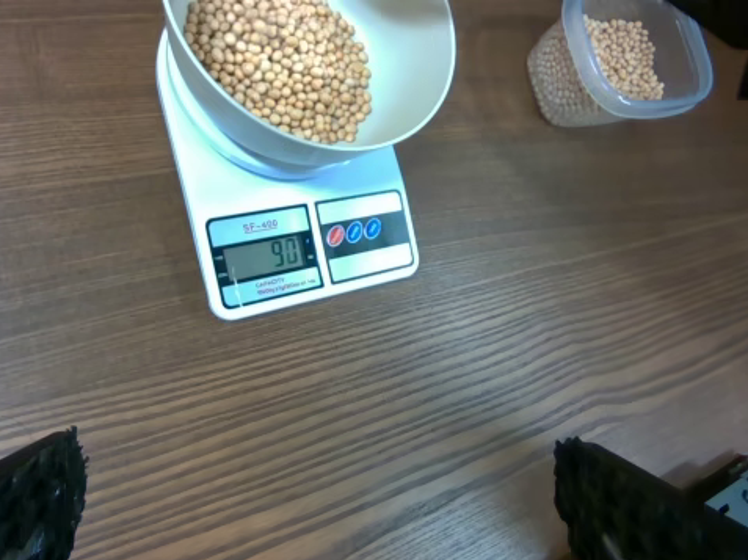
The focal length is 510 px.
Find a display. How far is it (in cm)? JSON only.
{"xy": [265, 258], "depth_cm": 31.6}
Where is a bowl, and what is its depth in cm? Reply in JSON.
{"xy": [405, 32], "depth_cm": 32.1}
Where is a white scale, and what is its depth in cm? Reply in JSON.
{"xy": [305, 236], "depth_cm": 32.8}
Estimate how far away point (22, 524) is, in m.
0.079
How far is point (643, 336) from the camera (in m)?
0.466
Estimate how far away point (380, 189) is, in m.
0.354
